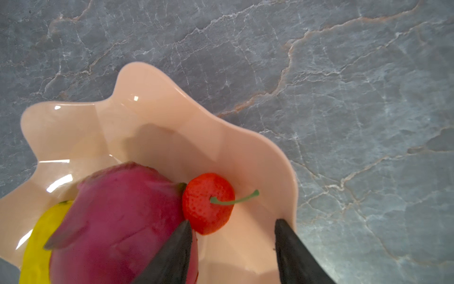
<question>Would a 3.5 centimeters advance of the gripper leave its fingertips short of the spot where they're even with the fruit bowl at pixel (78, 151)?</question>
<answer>Yes</answer>
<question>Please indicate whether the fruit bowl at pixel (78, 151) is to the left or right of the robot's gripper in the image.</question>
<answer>Left</answer>
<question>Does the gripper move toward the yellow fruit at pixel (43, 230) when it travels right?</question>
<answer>No</answer>
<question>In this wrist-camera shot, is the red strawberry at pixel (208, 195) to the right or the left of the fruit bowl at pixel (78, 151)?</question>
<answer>Right</answer>
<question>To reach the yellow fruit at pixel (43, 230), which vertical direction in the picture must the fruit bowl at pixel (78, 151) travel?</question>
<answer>Down</answer>
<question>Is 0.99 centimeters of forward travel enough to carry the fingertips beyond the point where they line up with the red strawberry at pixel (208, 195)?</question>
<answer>No</answer>
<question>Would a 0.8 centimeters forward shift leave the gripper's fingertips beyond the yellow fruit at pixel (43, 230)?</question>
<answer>No</answer>
